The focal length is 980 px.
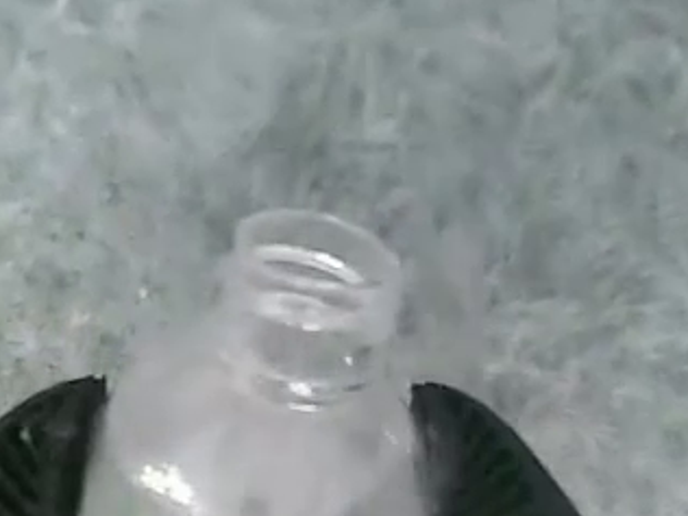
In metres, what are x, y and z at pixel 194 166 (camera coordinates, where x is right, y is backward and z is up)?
(-0.021, -0.134, 0.013)

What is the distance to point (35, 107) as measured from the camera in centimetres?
13.0

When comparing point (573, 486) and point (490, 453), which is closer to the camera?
point (490, 453)

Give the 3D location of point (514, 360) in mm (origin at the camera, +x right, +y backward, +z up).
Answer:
(25, -148, -15)

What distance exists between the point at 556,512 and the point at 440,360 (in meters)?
0.044

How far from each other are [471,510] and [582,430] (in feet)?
0.164

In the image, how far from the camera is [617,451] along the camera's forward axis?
155mm

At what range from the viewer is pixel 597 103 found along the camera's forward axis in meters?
0.131

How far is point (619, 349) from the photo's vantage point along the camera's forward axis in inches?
5.79

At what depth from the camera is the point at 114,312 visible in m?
0.143

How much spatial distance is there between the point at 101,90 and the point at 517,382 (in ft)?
0.243

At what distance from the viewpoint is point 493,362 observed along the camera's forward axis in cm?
14.8

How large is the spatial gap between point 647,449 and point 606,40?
0.212 feet

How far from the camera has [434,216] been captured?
138 millimetres

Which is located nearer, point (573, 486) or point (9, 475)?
point (9, 475)

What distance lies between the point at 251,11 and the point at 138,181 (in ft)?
0.093

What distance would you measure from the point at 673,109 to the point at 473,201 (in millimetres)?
28

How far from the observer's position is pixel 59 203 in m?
0.136

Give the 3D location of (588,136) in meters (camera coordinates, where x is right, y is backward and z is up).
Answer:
(0.033, -0.133, 0.016)

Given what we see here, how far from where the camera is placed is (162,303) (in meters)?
0.143
